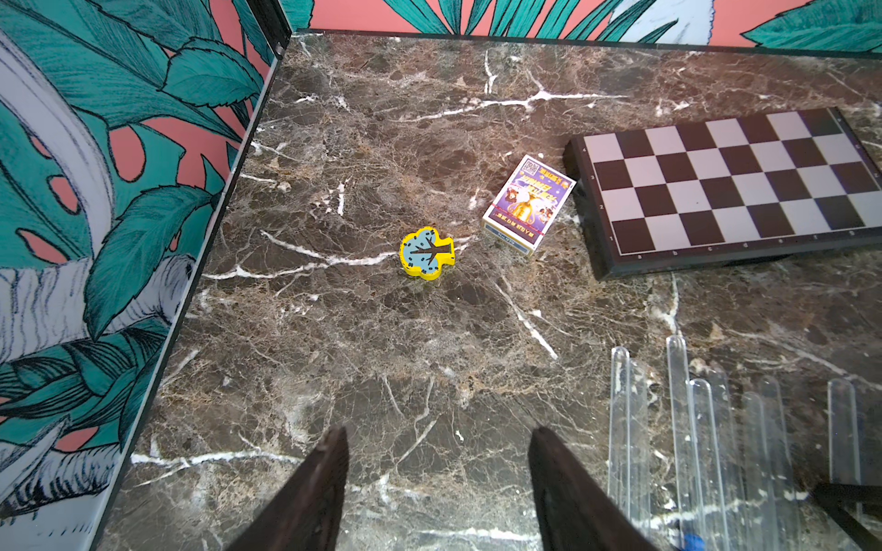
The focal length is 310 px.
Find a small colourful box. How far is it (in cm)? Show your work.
Position in the image: (522, 213)
Edges: (504, 241), (550, 167)
Apparent size = √((550 - 504)² + (241 - 167)²) = 87 px
Actual size ≈ 9.3 cm
Depth = focal length · actual size / apparent size = 310 · 9.3 / 87 = 33.1 cm
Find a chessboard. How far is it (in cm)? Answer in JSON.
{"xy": [758, 186], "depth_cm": 29.6}
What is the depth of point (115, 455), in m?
0.30
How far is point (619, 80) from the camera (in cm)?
38.6
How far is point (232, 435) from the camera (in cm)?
27.2
